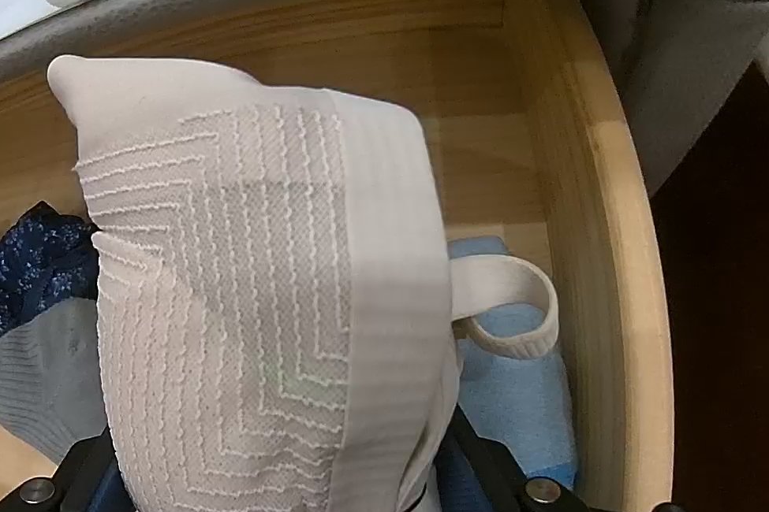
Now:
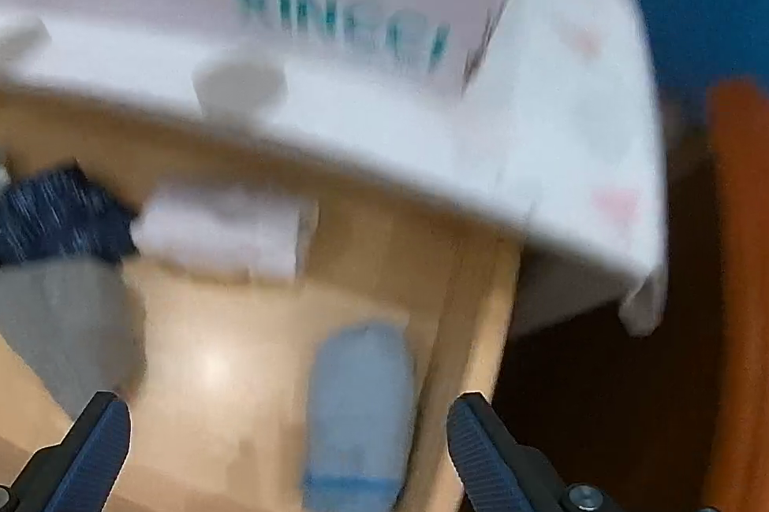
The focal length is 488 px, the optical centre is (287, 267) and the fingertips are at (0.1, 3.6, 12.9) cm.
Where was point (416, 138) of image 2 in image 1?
out of view
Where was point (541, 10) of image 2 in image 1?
out of view
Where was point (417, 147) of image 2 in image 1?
out of view
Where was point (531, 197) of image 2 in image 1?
out of view
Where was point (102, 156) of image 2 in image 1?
[66, 183]
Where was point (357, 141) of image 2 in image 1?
out of view
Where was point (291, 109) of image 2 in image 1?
out of view
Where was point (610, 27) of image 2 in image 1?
out of view
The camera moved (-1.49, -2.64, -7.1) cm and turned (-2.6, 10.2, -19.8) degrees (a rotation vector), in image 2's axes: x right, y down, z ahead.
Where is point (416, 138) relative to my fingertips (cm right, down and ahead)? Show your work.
Match in image 1: out of view, so can't triangulate
Depth by eye ≈ 13.9 cm
Right of the camera ≈ 3.9 cm
Down from the camera ≈ -3.9 cm
From the fingertips = (right, down, depth) - fingertips = (3.9, -3.9, 13.9) - (0.1, 3.6, 12.9) = (3.8, -7.5, 1.0) cm
Is that point where the fingertips would close? no
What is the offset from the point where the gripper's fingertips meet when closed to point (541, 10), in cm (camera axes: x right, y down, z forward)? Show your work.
Match in image 1: out of view, so can't triangulate
Depth by eye ≈ 16.0 cm
Right of the camera ≈ 10.4 cm
Down from the camera ≈ -10.6 cm
From the fingertips = (right, down, depth) - fingertips = (10.4, -10.6, 16.0) - (0.1, 3.6, 12.9) = (10.3, -14.2, 3.1) cm
Is that point where the fingertips would close? no
